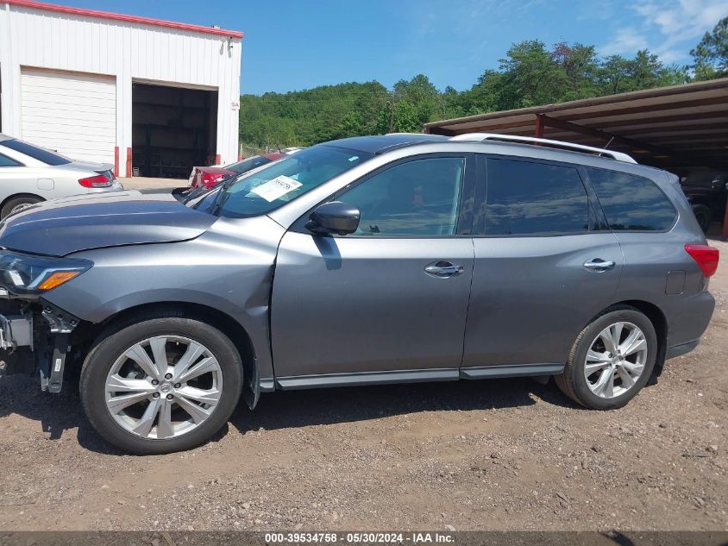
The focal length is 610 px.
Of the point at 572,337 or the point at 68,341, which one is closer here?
the point at 68,341

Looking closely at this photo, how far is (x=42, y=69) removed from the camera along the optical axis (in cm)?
2070

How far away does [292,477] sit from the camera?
315 centimetres

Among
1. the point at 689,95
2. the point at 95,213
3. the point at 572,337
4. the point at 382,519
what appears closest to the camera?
the point at 382,519

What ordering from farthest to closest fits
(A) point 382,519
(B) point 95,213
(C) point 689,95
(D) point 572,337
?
1. (C) point 689,95
2. (D) point 572,337
3. (B) point 95,213
4. (A) point 382,519

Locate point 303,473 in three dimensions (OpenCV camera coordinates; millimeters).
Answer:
(-316, 1045, 3187)

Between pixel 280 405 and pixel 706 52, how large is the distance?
63.6m

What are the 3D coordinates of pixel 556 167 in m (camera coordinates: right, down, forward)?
(1.29, -0.71, 4.11)

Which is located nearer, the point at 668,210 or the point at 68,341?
the point at 68,341

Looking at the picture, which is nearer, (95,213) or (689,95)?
(95,213)

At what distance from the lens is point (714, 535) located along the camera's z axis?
9.66ft

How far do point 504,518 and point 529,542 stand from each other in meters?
0.18

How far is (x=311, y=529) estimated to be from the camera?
2738 millimetres

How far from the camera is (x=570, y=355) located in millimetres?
4118

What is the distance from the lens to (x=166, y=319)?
3115mm

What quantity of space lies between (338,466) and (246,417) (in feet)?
2.57

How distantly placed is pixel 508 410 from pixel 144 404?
7.80 feet

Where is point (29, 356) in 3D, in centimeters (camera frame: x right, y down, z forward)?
(-172, 43, 316)

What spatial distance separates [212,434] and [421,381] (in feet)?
4.11

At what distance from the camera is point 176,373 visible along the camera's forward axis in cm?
317

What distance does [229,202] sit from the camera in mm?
3738

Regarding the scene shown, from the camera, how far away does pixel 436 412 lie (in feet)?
13.4

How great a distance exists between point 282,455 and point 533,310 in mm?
1759
